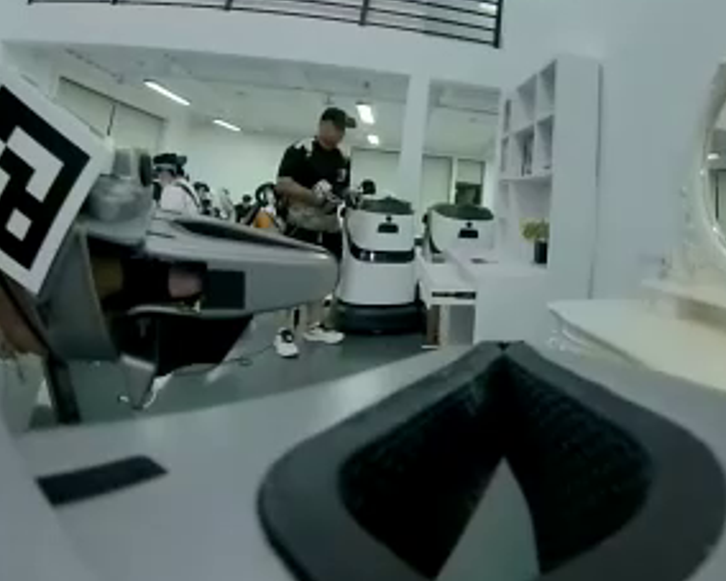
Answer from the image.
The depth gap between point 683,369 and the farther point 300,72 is 3.45 meters.
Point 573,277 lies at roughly 1.70 meters from the camera.
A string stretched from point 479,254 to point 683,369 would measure 1.85 meters.
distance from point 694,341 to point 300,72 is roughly 4.51 meters
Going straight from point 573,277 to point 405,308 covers 1.62 meters.
